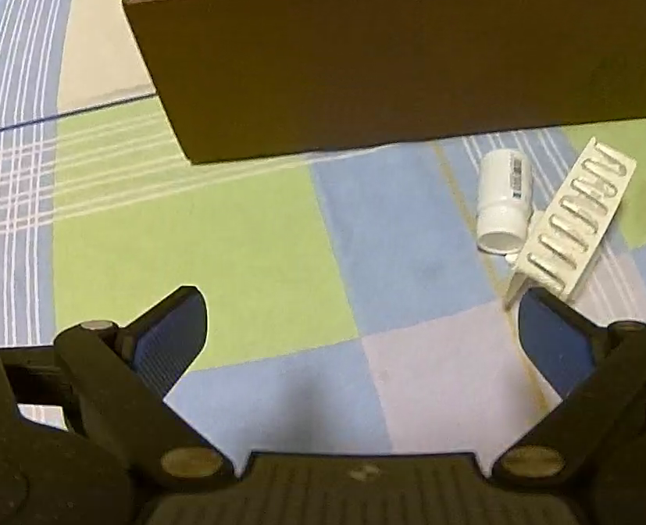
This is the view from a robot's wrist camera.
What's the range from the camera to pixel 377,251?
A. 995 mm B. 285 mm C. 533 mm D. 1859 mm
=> B. 285 mm
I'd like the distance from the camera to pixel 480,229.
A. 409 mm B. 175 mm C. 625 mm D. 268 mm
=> D. 268 mm
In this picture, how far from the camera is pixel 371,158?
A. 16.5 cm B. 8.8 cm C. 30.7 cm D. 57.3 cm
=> C. 30.7 cm
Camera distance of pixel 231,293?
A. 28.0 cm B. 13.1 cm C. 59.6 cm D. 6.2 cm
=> A. 28.0 cm
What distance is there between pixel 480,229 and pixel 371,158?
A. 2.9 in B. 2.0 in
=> A. 2.9 in
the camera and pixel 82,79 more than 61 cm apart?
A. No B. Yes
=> A. No
